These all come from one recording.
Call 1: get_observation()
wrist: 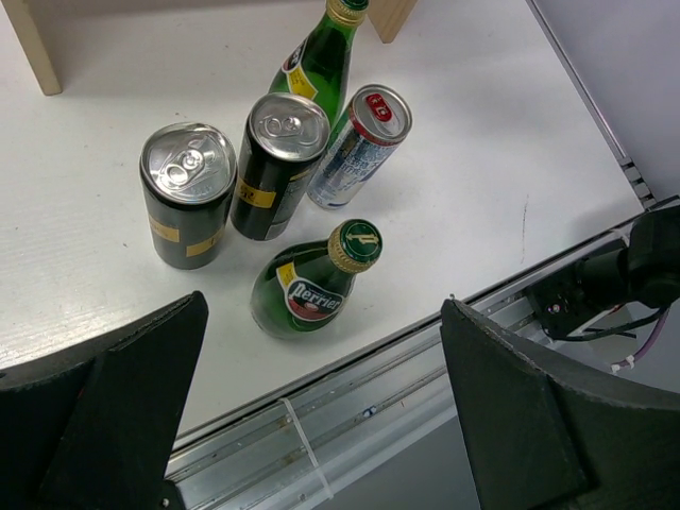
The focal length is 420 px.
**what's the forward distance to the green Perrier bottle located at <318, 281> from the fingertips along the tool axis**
Estimated 72 millimeters.

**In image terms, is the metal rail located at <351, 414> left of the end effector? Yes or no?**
no

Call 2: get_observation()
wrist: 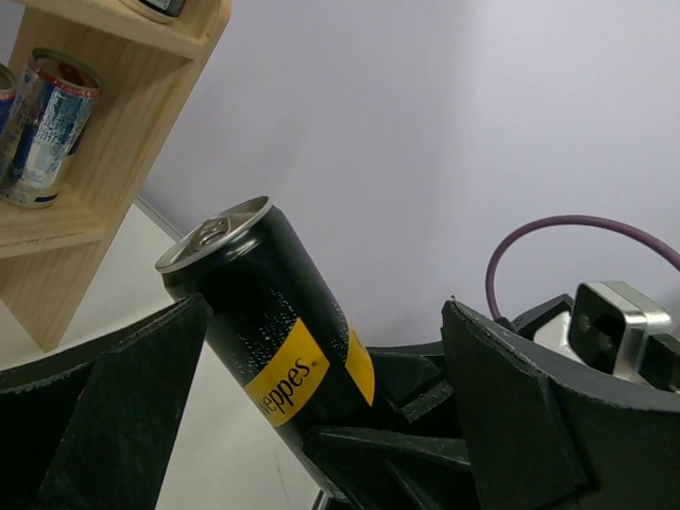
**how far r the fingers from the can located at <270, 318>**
About 22 millimeters from the can located at <270, 318>.

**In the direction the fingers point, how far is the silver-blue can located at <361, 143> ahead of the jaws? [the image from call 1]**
Around 197 millimeters forward.

